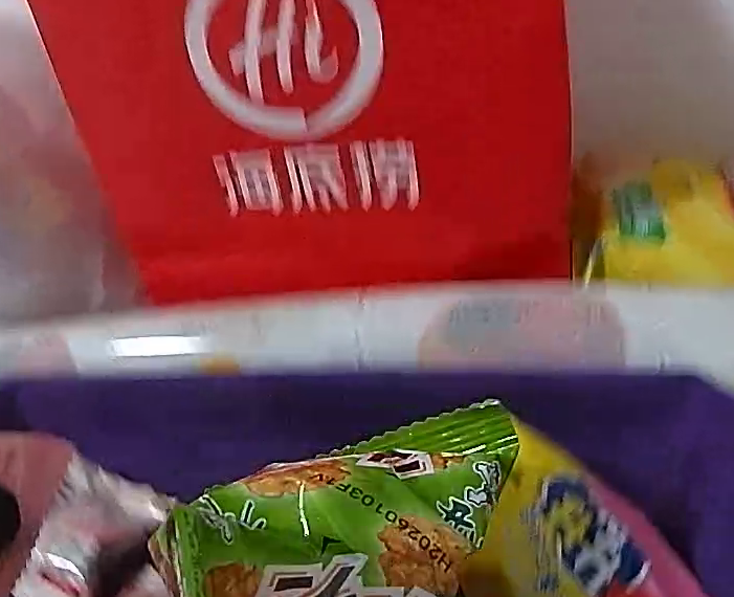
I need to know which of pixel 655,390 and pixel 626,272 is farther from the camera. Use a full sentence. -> Comparing pixel 655,390 with pixel 626,272, the object at greater depth is pixel 626,272.
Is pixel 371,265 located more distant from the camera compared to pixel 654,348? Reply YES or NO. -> YES
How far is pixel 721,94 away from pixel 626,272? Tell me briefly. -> The estimated distance from pixel 626,272 to pixel 721,94 is 0.168 m.
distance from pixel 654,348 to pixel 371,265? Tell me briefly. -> As the crow flies, pixel 654,348 to pixel 371,265 is 0.134 m.
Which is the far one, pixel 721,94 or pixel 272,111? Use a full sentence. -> Comparing pixel 272,111 and pixel 721,94, the more distant object is pixel 721,94.
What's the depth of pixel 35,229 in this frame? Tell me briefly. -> The image puts pixel 35,229 at a depth of 0.328 m.
